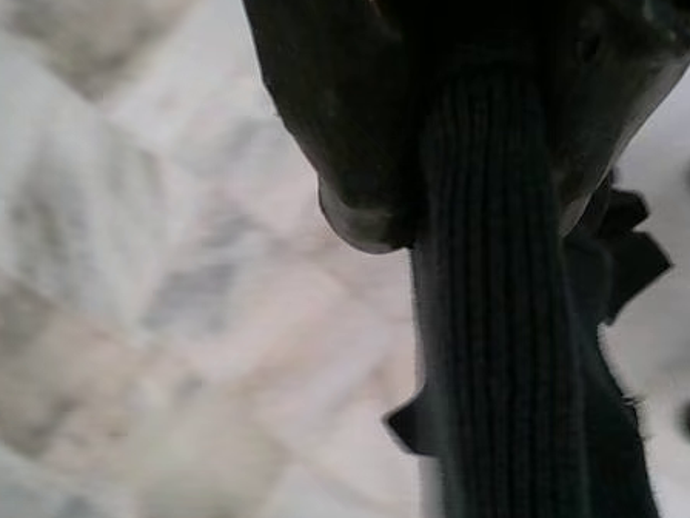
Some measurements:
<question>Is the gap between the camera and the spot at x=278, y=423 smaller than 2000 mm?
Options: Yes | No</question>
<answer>Yes</answer>
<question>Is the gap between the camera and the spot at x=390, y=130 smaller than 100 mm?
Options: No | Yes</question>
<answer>Yes</answer>
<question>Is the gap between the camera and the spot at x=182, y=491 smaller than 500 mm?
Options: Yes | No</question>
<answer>No</answer>
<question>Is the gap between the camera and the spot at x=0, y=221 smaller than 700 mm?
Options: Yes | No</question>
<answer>No</answer>
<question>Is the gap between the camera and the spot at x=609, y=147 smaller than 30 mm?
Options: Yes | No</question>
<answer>No</answer>
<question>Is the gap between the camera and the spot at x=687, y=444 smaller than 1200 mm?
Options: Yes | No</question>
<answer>Yes</answer>
